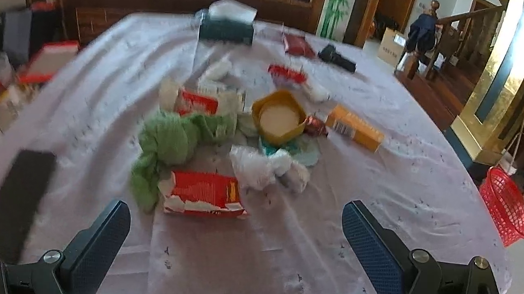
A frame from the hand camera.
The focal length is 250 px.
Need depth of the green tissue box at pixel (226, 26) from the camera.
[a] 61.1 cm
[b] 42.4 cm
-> a
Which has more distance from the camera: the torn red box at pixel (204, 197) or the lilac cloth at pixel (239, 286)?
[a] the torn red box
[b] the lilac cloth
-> a
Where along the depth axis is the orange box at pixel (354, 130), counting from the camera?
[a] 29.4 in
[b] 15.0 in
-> b
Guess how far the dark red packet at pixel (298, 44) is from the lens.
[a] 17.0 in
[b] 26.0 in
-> b
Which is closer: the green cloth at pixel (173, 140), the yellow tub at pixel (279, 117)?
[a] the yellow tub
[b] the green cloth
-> b
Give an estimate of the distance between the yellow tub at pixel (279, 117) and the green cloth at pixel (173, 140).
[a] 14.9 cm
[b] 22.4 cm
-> a
